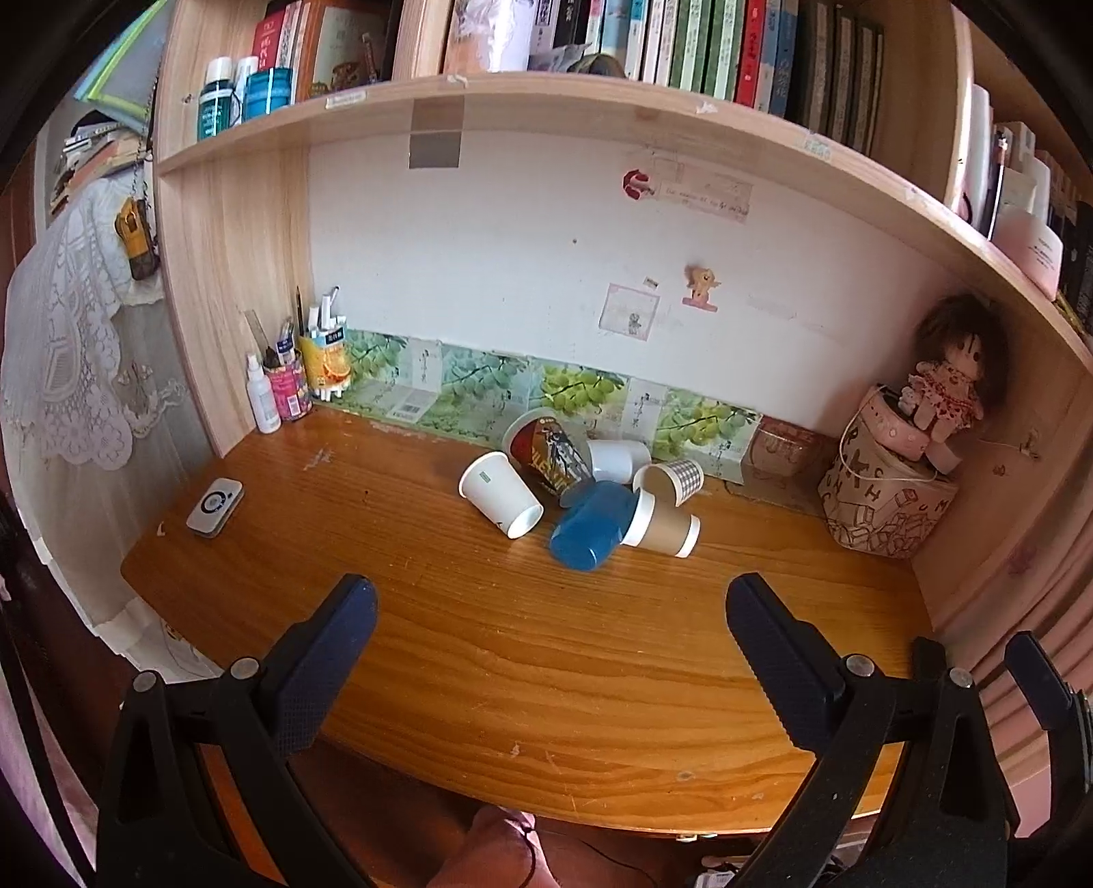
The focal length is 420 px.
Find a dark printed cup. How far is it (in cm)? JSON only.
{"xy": [548, 453], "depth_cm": 52.2}
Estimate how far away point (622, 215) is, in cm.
48.1
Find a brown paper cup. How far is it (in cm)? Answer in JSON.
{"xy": [667, 528], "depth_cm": 46.1}
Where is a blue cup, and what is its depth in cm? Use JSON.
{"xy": [591, 524], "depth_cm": 45.3}
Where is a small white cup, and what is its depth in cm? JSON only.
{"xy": [619, 460], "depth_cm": 55.2}
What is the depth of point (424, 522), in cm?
49.3
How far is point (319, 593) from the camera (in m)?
0.390
